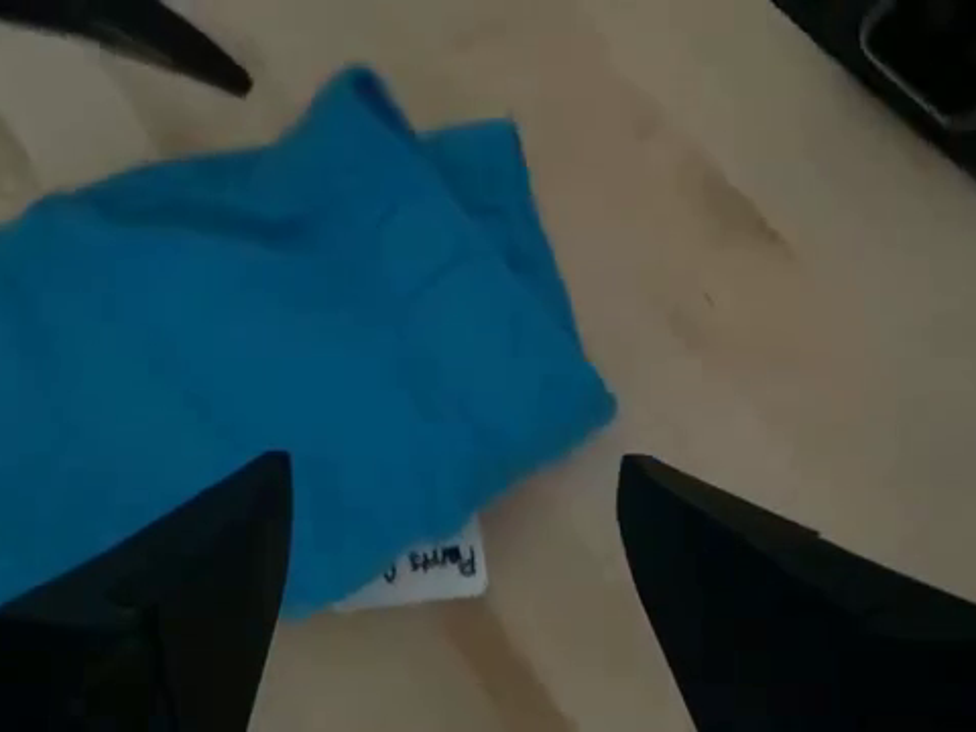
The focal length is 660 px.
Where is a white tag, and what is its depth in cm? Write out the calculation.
Pixel: (438, 572)
Opposite edges: (363, 609), (483, 553)
Apparent size = √((483 − 363)² + (609 − 553)²) = 132 px
Real size ≈ 3.9 cm
Distance = focal length × real size / apparent size = 660 × 3.9 / 132 = 19.5 cm
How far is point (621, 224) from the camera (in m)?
0.214
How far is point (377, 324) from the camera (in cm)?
19.1
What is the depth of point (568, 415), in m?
0.177
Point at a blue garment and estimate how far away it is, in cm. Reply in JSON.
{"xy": [293, 295], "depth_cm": 19.7}
